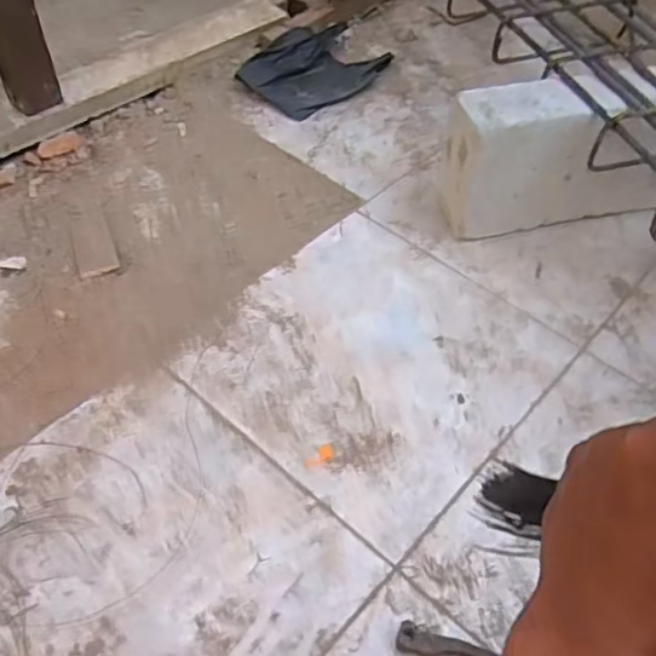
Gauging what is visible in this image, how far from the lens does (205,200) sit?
107.7 cm

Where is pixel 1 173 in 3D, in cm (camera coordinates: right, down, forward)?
(-53.0, -25.1, 109.7)

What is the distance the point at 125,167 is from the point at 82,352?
0.39 metres

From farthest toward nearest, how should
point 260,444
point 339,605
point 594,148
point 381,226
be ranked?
point 381,226 > point 594,148 > point 260,444 > point 339,605

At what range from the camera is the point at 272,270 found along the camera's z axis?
971mm

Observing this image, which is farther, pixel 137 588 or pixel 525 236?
pixel 525 236

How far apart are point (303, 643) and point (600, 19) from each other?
105.7cm

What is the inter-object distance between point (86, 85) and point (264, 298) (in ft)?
1.84

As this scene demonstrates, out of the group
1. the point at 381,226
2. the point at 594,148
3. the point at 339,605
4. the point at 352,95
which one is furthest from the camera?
the point at 352,95

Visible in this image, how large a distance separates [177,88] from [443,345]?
0.74 metres

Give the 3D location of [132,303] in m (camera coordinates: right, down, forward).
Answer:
(-0.266, -0.034, 0.920)

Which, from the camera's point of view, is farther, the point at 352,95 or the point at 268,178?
the point at 352,95

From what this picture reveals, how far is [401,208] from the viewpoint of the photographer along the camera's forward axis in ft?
3.48

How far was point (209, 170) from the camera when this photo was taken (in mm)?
1128

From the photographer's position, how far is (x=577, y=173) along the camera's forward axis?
98.9 centimetres

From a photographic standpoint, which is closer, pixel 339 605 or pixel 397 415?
pixel 339 605

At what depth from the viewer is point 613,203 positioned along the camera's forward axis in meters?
1.05

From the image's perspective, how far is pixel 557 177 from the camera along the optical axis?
0.99 m

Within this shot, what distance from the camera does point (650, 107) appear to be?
920 millimetres

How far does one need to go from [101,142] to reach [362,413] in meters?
0.70

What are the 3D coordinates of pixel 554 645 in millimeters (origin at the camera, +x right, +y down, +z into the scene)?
(81, 114, 243)

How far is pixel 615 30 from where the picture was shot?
1.10 meters

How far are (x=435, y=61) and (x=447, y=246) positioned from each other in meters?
0.56
